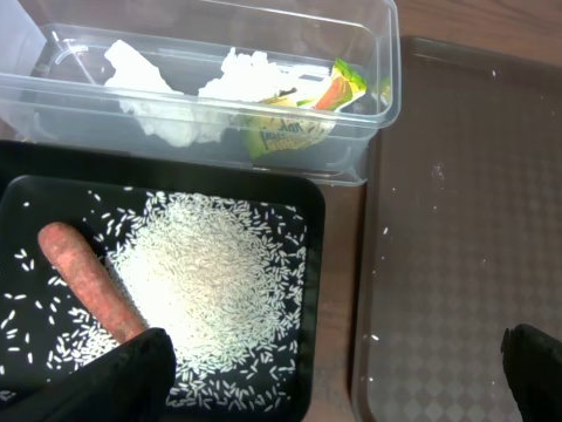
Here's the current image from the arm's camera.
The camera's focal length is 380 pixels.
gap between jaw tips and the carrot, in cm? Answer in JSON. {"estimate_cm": 25.0}
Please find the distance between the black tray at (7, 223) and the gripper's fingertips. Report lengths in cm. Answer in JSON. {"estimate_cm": 33.4}
